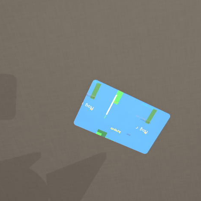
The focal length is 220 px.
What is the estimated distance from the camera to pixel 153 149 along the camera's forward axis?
23.8 cm

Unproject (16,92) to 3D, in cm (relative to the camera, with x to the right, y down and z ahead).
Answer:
(-8.0, -0.7, 22.9)

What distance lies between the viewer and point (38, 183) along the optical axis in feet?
0.89

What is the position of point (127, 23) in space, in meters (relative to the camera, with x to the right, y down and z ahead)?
(0.024, -0.067, 0.193)

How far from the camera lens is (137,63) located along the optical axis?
205 millimetres

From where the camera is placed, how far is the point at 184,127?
0.736 feet

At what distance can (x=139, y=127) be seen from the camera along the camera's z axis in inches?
9.00

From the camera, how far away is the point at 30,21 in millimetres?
202

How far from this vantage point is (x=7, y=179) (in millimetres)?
271

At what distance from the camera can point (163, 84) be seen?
20.9cm

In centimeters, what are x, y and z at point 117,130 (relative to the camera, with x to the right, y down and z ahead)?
(1.8, 3.1, 23.3)

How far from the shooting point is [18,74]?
22.1cm
